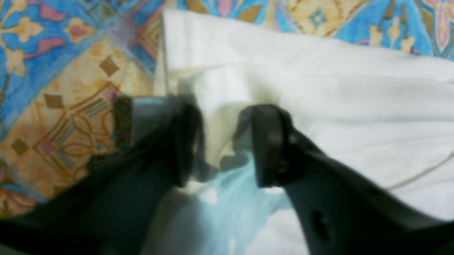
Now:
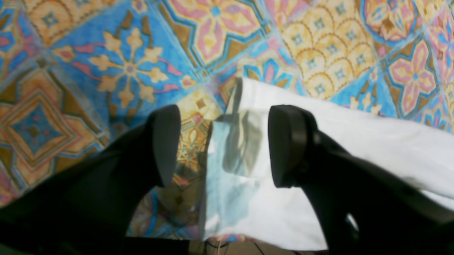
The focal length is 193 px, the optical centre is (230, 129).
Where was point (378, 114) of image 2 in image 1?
[412, 52]
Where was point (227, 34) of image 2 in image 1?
out of view
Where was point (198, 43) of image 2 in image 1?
out of view
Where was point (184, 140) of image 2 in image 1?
[95, 131]
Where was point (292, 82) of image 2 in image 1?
[268, 10]
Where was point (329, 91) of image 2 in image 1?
[334, 21]
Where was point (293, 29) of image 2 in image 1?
out of view
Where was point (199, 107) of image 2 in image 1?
[108, 73]
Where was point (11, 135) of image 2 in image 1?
out of view
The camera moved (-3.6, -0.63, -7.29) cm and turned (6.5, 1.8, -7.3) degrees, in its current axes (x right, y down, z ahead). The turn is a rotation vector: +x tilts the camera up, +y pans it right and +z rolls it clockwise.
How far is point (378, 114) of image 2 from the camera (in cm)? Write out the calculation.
Same point in image 1: (412, 52)
Lens distortion: small
Corrected for the turn = (412, 52) rotated by (-6.5, -1.8, 7.3) degrees = (402, 100)
Parallax in x = 402 - 378 = 24 px
Pixels from centre = 402 - 230 = 172 px
Depth = (focal length * move right - pixels from centre * move ahead) / parallax = (193 * (-3.6) - 172 * (-7.29)) / 24 = (-694.8 - (-1253.88)) / 24 = 559.08 / 24 = 23.3 cm
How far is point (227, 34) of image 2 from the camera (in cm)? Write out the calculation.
Same point in image 1: out of view, so can't triangulate
Estimated depth ~ 17.3 cm
